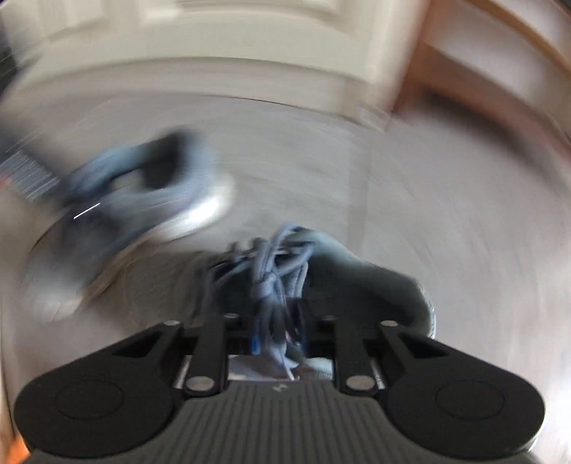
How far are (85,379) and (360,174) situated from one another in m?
0.321

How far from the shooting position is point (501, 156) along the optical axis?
0.401 meters

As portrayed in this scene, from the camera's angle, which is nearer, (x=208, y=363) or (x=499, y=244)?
(x=208, y=363)

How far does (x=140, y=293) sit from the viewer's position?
0.198 m

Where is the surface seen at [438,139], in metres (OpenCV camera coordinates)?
(0.256, -0.157, 0.388)

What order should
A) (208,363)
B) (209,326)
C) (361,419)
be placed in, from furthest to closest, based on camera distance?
(209,326)
(208,363)
(361,419)

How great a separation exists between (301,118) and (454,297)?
0.307 meters

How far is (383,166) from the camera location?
0.328 metres

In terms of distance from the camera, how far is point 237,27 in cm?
28.0

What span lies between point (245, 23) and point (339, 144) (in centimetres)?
20.9

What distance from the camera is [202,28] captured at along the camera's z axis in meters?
0.285

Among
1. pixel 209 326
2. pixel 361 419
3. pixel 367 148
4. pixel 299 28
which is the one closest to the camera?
pixel 361 419

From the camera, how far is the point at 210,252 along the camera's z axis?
23.9 centimetres

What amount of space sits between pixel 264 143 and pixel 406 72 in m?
0.248

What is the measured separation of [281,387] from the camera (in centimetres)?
5.3

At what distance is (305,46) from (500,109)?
353 mm

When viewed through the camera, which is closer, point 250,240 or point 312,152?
point 250,240

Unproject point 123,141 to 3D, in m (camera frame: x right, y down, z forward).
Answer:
(-0.231, -0.132, 0.325)

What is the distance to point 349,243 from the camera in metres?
0.258

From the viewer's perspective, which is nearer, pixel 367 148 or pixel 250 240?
pixel 250 240

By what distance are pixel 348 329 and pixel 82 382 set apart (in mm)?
77

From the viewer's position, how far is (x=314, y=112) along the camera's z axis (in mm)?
385

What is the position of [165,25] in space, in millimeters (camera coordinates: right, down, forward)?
(-173, -301, 281)
